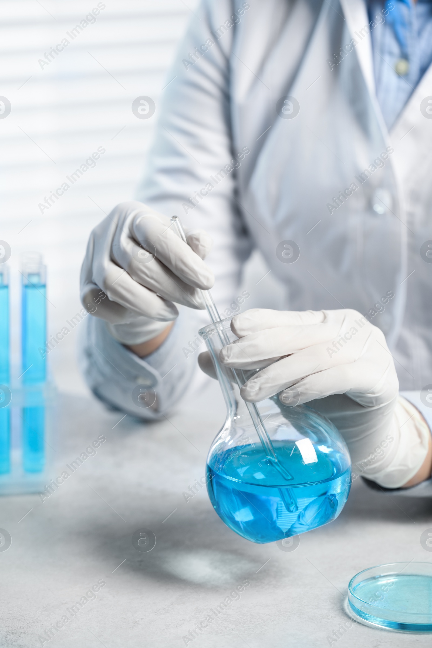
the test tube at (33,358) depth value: 67.1 cm.
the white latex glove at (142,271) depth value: 58.9 cm.
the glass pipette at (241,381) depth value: 55.1 cm.
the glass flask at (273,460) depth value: 52.6 cm.
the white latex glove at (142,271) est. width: 8.5 cm.
